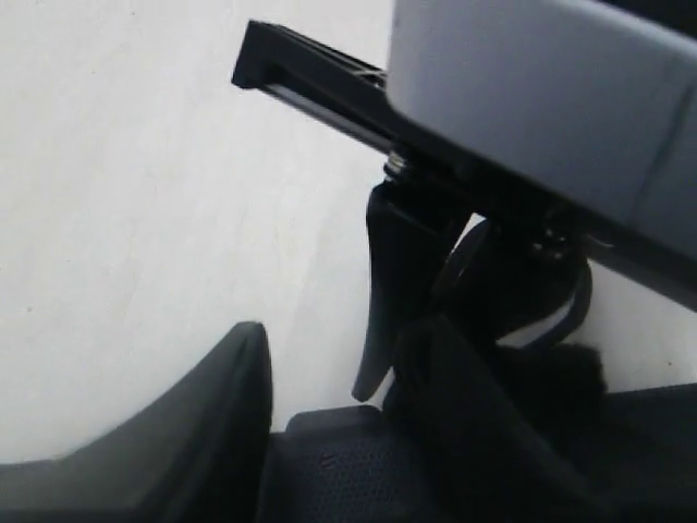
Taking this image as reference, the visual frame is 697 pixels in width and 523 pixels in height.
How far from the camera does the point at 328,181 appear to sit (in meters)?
0.290

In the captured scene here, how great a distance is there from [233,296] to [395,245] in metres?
0.137

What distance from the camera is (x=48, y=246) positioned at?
28.2cm

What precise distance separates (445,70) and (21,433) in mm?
236

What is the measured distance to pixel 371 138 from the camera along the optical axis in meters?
0.137

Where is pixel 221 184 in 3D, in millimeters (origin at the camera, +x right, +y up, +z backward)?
(-69, 29, -296)

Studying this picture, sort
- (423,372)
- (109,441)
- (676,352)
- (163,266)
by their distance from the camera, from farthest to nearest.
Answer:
(163,266) > (676,352) > (423,372) > (109,441)

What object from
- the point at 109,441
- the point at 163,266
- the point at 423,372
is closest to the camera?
the point at 109,441

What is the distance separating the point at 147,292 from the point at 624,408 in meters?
0.206

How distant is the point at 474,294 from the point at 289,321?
118mm

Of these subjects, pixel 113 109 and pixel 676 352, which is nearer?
pixel 676 352

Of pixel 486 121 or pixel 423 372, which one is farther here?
pixel 423 372

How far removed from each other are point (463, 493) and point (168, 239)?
219 mm

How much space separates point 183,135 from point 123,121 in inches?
1.70

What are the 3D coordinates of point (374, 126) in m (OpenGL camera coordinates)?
(0.007, 0.027, -0.132)

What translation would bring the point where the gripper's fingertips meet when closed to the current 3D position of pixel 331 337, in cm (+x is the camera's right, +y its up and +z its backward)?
(-0.8, -1.3, -11.9)

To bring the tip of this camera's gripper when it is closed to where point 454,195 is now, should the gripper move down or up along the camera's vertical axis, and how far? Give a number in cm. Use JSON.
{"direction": "up", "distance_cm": 4.2}

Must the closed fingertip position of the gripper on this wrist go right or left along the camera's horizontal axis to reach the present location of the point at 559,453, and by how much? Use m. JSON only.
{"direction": "right", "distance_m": 0.024}

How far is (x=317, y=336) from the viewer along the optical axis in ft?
0.784

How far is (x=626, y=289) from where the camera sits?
0.779 ft

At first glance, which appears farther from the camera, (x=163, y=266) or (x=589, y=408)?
(x=163, y=266)

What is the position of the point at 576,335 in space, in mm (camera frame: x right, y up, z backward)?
(97, -41, -228)

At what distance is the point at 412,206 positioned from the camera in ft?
0.440

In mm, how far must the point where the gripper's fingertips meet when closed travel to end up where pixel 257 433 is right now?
25

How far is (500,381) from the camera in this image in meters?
0.086

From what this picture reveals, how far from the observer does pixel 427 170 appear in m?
0.130

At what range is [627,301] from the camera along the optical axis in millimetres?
234
